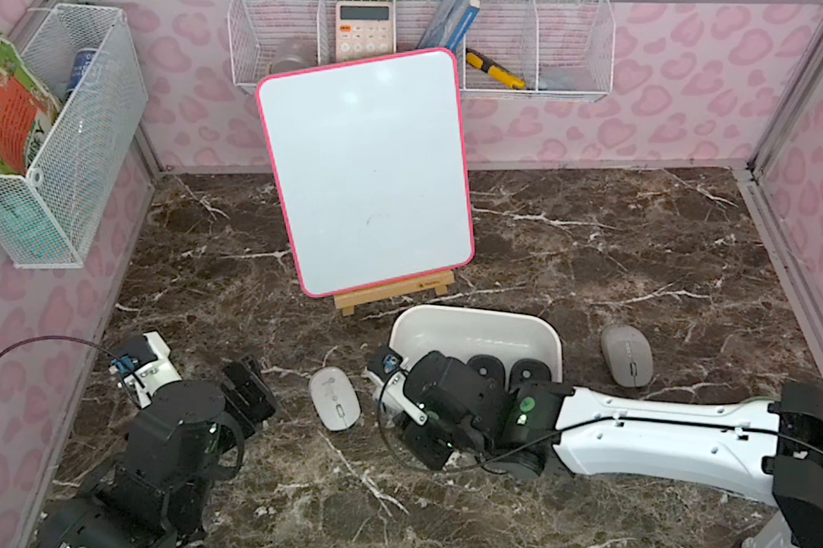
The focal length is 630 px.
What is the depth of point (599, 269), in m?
1.077
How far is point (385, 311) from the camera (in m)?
1.031
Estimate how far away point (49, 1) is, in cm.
90.7
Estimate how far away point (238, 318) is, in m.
1.023
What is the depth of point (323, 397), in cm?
90.9
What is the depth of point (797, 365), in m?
0.964
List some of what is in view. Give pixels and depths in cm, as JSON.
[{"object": "pink framed whiteboard", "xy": [364, 201], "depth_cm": 95.3}, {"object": "blue book", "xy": [454, 15], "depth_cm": 89.2}, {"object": "white mesh side basket", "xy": [52, 216], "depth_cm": 74.7}, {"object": "green red snack bag", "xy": [2, 106], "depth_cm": 75.6}, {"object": "yellow utility knife", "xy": [498, 73], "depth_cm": 99.4}]
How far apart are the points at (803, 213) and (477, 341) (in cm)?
66.1
